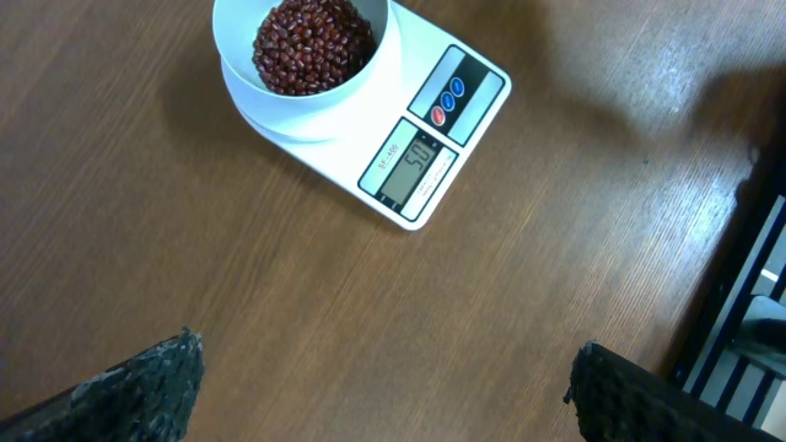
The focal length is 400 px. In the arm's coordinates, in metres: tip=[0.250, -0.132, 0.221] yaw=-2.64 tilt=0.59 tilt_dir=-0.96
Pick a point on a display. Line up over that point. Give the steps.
Display: at (413, 165)
Going straight down, the gripper lands at: (410, 299)
Error right in the image ~ 0.001 m
Error up in the image ~ 0.106 m
Image right, in the arm's axes = (cos(yaw), sin(yaw)) = (cos(-2.64), sin(-2.64)) = (-0.877, -0.481)
Image up, in the arm's axes = (-sin(yaw), cos(yaw)) = (0.481, -0.877)
Move = error right * image right + error up * image up = 0.001 * (-0.877, -0.481) + 0.106 * (0.481, -0.877) = (0.050, -0.093) m
Target = tip + move = (0.250, -0.132) + (0.050, -0.093) = (0.300, -0.225) m
Distance to move = sqrt(0.050**2 + (-0.093)**2) = 0.106 m
Already lined up (within 0.02 m)? 0.106 >= 0.02, so no
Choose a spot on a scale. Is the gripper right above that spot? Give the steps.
Scale: at (413, 120)
Going straight down, the gripper lands at: (410, 299)
Error right in the image ~ 0.000 m
Error up in the image ~ 0.142 m
Image right, in the arm's axes = (cos(yaw), sin(yaw)) = (cos(-2.64), sin(-2.64)) = (-0.877, -0.481)
Image up, in the arm's axes = (-sin(yaw), cos(yaw)) = (0.481, -0.877)
Move = error right * image right + error up * image up = 0.000 * (-0.877, -0.481) + 0.142 * (0.481, -0.877) = (0.068, -0.125) m
Target = tip + move = (0.250, -0.132) + (0.068, -0.125) = (0.318, -0.257) m
Distance to move = sqrt(0.068**2 + (-0.125)**2) = 0.142 m
Lined up (within 0.02 m)? 0.142 >= 0.02, so no
